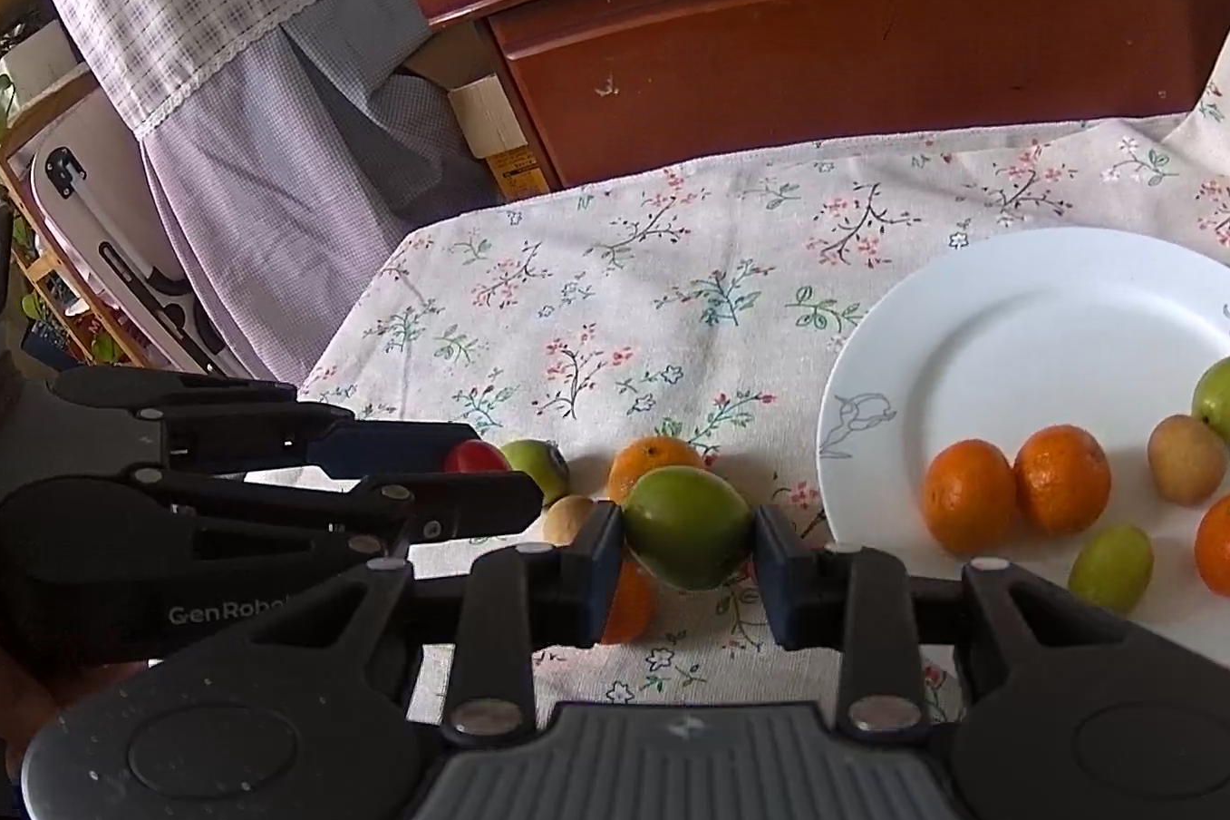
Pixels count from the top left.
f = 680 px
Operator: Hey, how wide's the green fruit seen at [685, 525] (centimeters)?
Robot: It measures about 2.8 centimeters.
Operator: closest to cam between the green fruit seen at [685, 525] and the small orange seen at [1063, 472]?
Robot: the green fruit
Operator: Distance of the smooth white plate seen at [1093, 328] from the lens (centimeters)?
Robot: I'd estimate 23.2 centimeters.
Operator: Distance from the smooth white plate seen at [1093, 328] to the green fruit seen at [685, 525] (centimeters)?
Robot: Looks like 19.5 centimeters.
